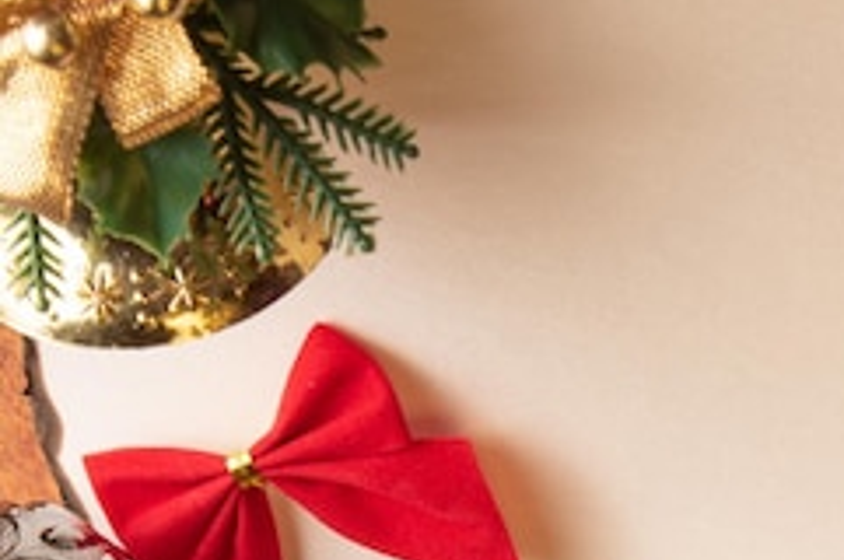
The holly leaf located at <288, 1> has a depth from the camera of 0.572 m.
